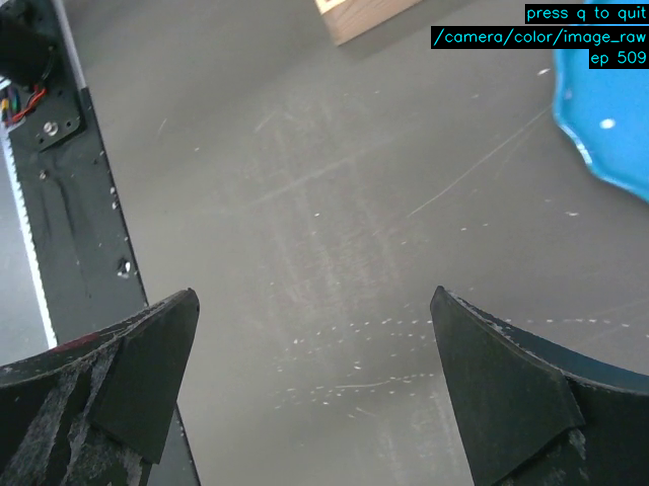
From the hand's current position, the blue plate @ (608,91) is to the right.
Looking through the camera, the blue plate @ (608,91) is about 0.283 m away.
